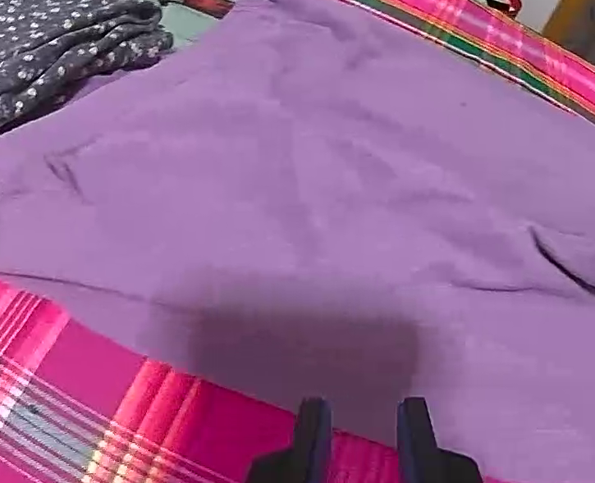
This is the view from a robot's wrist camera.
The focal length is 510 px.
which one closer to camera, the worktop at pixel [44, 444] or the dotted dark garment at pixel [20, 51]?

The worktop.

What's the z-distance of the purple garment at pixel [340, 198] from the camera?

Approximately 9.3 inches.

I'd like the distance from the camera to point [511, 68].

Approximately 17.7 inches.

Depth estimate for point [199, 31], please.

Approximately 23.1 inches.

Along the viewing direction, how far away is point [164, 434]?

Approximately 6.3 inches.

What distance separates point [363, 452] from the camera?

Approximately 6.7 inches.

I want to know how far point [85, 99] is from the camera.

Approximately 9.6 inches.

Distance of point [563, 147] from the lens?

Approximately 13.6 inches.

